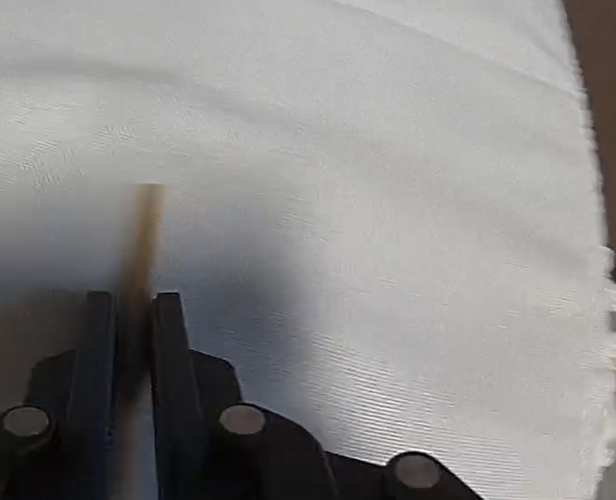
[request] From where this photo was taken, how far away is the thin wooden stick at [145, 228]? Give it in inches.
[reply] The depth is 5.1 in.
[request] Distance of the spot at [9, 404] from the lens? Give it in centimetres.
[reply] Somewhere near 10.7 cm.
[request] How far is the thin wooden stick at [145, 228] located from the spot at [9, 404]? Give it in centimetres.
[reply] I'd say 5.1 cm.
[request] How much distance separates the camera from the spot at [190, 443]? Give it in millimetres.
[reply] 82 mm from the camera.
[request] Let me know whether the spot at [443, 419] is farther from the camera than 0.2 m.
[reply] No
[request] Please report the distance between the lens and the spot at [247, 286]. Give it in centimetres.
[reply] It's about 13.2 cm away.
